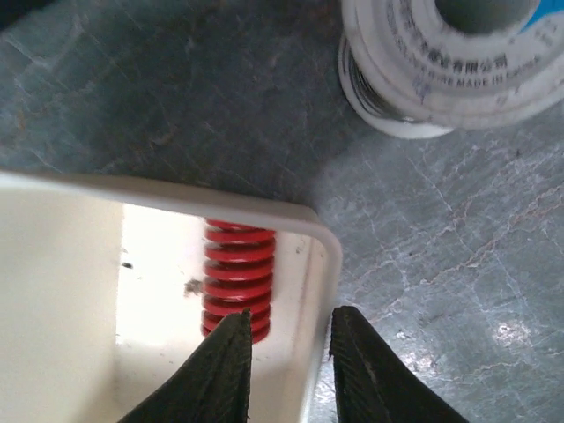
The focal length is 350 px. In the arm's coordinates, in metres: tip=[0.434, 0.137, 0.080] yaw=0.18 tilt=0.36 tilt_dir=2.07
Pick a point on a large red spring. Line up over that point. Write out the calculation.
Large red spring: pixel (240, 251)
Going straight down, the gripper lands at: (299, 270)
Gap right in the image ~ -0.021 m
Gap up in the image ~ 0.013 m
Image right, in the arm's axes = (cos(yaw), sin(yaw)) = (cos(0.18), sin(0.18)) = (0.984, 0.179)
Image up, in the arm's axes = (-sin(yaw), cos(yaw)) = (-0.179, 0.984)
Move = gap right * image right + gap up * image up = -0.021 * (0.984, 0.179) + 0.013 * (-0.179, 0.984) = (-0.023, 0.009) m
New position = tip + move = (0.434, 0.137) + (-0.023, 0.009) = (0.411, 0.146) m
Distance to move = sqrt((-0.023)**2 + 0.009**2) = 0.025 m
Lined up before the move (within 0.02 m)? 0.025 >= 0.02, so no
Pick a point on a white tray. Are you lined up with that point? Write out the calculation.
White tray: pixel (81, 360)
Going straight down, the gripper lands at: (299, 270)
Gap right in the image ~ -0.093 m
Gap up in the image ~ -0.037 m
Image right, in the arm's axes = (cos(yaw), sin(yaw)) = (cos(0.18), sin(0.18)) = (0.984, 0.179)
Image up, in the arm's axes = (-sin(yaw), cos(yaw)) = (-0.179, 0.984)
Move = gap right * image right + gap up * image up = -0.093 * (0.984, 0.179) + (-0.037) * (-0.179, 0.984) = (-0.085, -0.053) m
New position = tip + move = (0.434, 0.137) + (-0.085, -0.053) = (0.349, 0.084) m
Distance to move = sqrt((-0.085)**2 + (-0.053)**2) = 0.100 m
Lined up (within 0.02 m)? 0.100 >= 0.02, so no
